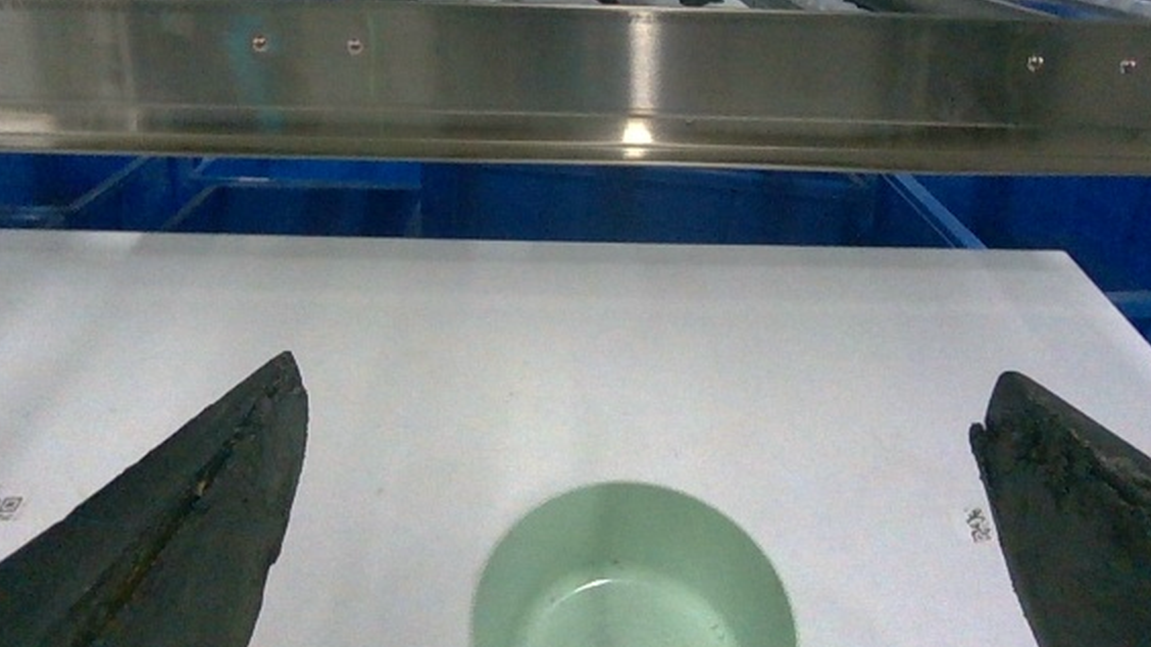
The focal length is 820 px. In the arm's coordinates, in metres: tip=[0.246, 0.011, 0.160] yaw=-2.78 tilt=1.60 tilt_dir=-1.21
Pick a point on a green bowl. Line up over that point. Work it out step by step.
Green bowl: at (631, 613)
Spot straight below the gripper: below the picture
Gap right in the picture ≈ 0.019 m
Gap up in the picture ≈ 0.141 m
Picture right, in the arm's axes = (cos(yaw), sin(yaw)) = (cos(-2.78), sin(-2.78)) = (-0.935, -0.354)
Picture up, in the arm's axes = (-sin(yaw), cos(yaw)) = (0.354, -0.935)
Move = gap right · picture right + gap up · picture up = 0.019 · (-0.935, -0.354) + 0.141 · (0.354, -0.935) = (0.032, -0.139) m
Goal = tip + move = (0.246, 0.011) + (0.032, -0.139) = (0.278, -0.128) m
Length of the move = √(0.032² + (-0.139)²) = 0.143 m
Lined up before moving (within 0.02 m)? 0.143 ≥ 0.02, so no
